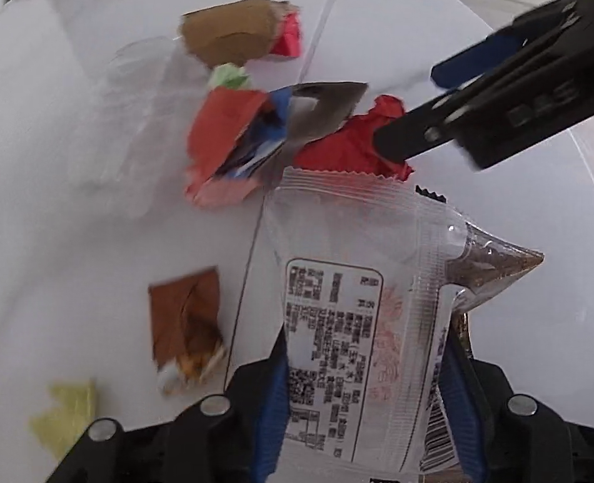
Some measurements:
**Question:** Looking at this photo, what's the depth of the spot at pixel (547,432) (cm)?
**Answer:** Looks like 5.8 cm.

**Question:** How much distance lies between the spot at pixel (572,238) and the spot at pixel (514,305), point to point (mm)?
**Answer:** The distance is about 68 mm.

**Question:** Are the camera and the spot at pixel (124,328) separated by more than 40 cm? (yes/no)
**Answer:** No

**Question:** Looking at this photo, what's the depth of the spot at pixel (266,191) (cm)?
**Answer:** The spot at pixel (266,191) sits about 23.7 cm away.

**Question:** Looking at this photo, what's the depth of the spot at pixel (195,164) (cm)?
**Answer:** Close to 21.3 cm.

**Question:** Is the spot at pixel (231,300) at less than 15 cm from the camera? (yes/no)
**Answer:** No

